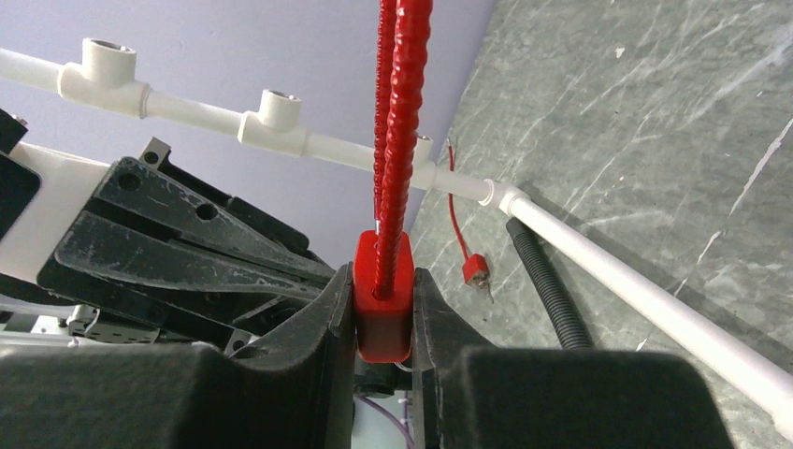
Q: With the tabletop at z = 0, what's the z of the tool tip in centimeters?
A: 26.3
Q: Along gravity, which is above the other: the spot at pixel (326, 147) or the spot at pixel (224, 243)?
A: spot at pixel (224, 243)
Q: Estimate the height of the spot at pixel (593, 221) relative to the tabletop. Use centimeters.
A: 0.0
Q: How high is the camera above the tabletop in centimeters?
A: 31.6
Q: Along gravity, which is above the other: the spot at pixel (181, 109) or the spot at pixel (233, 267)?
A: spot at pixel (181, 109)
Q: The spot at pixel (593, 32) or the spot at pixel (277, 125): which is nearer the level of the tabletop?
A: spot at pixel (593, 32)
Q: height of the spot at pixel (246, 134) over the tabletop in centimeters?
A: 32.7
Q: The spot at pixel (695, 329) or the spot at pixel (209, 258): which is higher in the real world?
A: spot at pixel (209, 258)
